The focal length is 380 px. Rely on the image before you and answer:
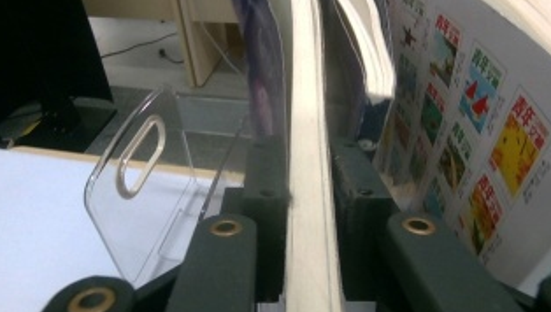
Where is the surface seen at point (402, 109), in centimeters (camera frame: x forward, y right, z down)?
(23.9, 7.9, -2.9)

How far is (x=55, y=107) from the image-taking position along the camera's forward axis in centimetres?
149.9

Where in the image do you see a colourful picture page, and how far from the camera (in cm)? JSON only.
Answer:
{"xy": [492, 132], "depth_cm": 14.3}

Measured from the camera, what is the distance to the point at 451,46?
0.17 m

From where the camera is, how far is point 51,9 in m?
1.27

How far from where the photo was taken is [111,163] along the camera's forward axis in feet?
0.89

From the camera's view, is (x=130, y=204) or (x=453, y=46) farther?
(x=130, y=204)

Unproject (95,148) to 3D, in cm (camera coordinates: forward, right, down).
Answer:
(149.6, -71.5, -3.2)

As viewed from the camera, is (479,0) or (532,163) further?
(479,0)

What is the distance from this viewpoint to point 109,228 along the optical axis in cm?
28.1

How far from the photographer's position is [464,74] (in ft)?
0.52

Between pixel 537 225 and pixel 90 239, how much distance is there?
1.284 feet

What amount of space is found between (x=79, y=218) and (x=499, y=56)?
0.42 m

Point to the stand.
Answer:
(150, 184)

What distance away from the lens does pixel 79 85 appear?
1498 mm

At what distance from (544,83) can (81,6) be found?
149.2 centimetres

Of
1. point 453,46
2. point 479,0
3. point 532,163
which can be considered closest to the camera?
point 532,163

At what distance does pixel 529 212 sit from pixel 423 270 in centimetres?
8.3

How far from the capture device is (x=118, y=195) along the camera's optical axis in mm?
285
